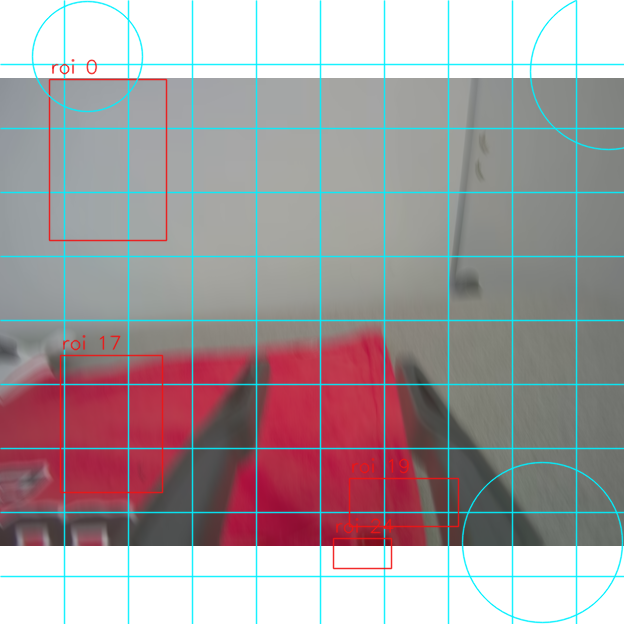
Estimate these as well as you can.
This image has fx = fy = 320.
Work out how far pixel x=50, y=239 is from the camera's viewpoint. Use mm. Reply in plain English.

I'd say 534 millimeters.

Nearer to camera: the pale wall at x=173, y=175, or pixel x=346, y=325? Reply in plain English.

Pixel x=346, y=325 is nearer the lens.

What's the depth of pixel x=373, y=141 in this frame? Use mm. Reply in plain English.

Approximately 434 millimeters.

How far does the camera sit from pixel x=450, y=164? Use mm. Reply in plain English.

It's about 444 millimeters away.

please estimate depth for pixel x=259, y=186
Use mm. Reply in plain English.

I'd estimate 475 millimeters.

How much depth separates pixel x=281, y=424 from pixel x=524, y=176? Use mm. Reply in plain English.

by 240 millimeters

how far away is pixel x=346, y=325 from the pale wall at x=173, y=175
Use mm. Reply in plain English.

Around 352 millimeters, point to point.

